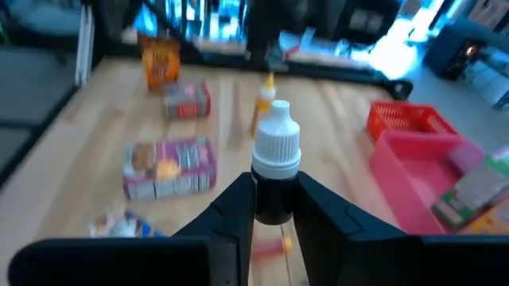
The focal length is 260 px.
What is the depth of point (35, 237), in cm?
29.3
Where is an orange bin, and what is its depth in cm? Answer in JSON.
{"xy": [394, 115], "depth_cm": 56.5}
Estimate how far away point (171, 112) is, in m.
0.468
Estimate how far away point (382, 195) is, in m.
0.427
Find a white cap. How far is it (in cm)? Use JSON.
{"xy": [276, 149], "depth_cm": 8.5}
